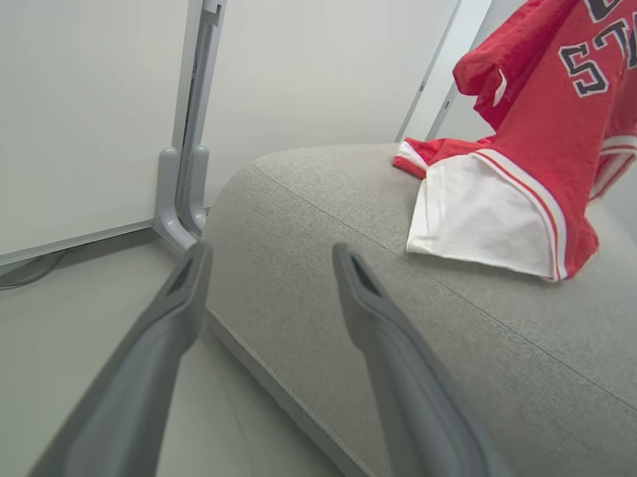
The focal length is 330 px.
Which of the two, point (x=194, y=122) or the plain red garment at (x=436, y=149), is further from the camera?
Farther: point (x=194, y=122)

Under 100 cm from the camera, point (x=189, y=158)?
Yes.

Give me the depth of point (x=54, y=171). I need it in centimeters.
Point (x=54, y=171) sits about 45.8 cm away.

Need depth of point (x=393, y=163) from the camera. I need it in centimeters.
47.3 cm or so.

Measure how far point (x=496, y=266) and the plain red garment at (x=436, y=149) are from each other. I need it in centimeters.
approx 21.4 cm

